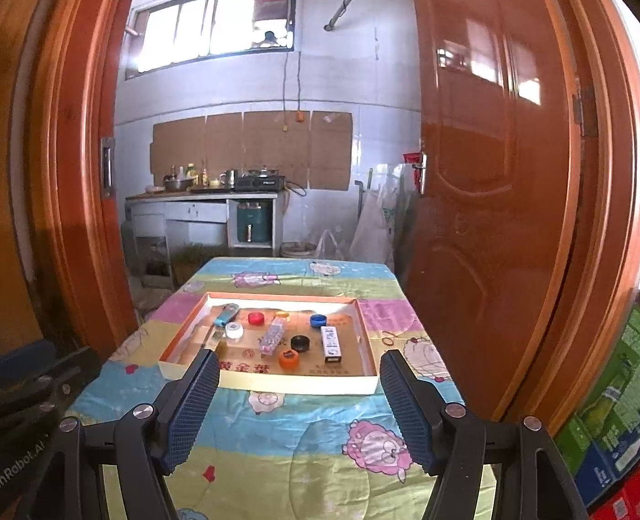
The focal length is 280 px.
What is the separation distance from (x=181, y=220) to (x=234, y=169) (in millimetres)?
648

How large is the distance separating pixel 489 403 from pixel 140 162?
2.98 meters

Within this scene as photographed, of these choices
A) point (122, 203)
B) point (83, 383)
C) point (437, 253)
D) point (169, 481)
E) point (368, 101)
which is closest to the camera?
point (83, 383)

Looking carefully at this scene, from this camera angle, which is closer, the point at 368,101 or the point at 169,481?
the point at 169,481

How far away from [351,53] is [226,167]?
4.850 ft

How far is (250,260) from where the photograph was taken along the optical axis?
32.79 inches

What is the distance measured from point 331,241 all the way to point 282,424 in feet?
4.34

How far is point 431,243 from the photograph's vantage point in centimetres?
105.7

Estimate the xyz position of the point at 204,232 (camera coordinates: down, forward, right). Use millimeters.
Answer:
(-232, 2154, -931)

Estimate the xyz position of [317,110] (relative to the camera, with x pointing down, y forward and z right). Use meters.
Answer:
(-1.230, 2.101, -0.008)

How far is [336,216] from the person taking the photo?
2310 millimetres

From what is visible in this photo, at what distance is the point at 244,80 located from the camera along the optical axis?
6.591 ft

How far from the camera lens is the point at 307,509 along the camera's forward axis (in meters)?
0.18

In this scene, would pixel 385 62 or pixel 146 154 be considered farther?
pixel 146 154

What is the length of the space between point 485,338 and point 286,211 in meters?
1.91

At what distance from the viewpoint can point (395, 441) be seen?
0.876ft

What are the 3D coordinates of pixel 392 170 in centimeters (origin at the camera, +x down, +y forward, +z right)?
(-75.8, 225.0, 61.4)

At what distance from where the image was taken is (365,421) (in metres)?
0.30

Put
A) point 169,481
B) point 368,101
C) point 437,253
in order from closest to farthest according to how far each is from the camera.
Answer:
point 169,481, point 437,253, point 368,101

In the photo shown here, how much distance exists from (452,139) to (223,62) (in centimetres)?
216.0

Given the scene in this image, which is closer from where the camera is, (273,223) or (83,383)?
(83,383)

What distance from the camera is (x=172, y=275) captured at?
1.99 m

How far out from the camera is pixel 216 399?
12.40 inches
